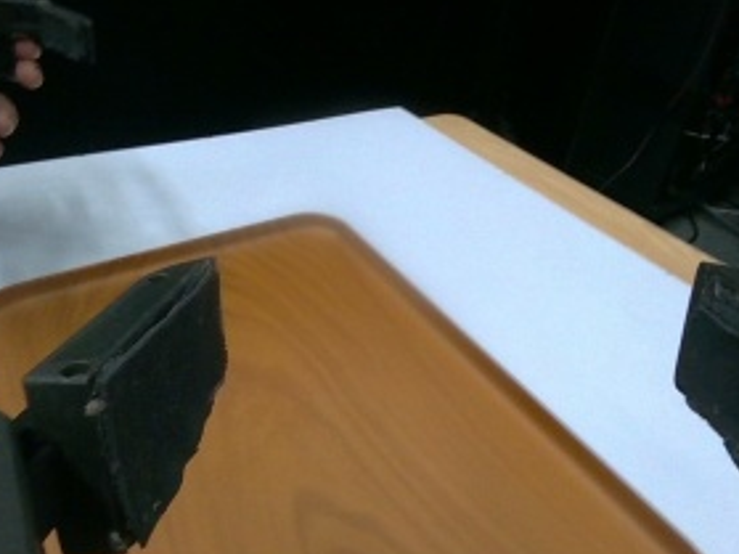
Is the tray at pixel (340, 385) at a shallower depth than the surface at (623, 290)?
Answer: yep
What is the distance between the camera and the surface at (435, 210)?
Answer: approx. 53cm
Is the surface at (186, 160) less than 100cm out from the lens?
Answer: yep
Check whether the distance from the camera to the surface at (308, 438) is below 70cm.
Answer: yep
